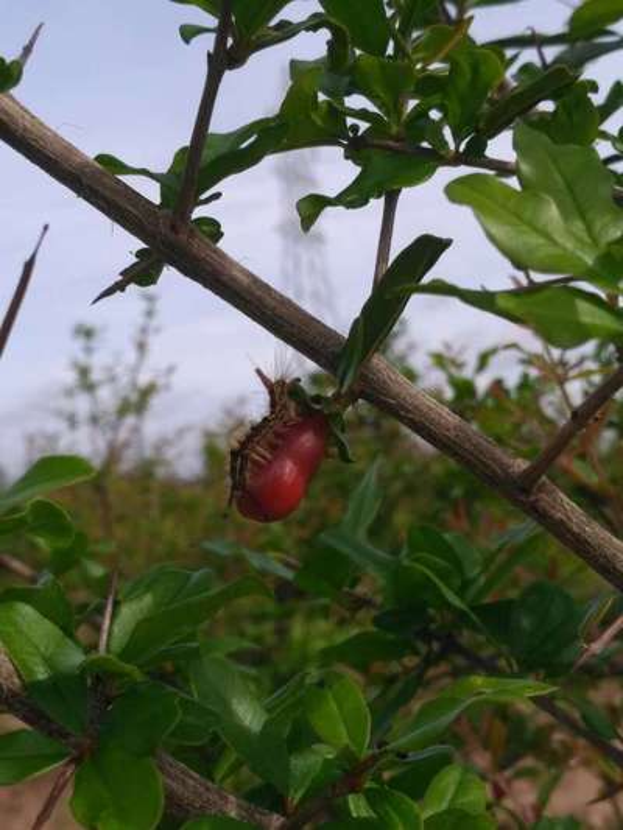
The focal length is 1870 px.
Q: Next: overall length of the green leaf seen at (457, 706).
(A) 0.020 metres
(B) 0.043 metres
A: B
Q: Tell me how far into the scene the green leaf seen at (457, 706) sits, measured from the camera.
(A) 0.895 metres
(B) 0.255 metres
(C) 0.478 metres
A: C
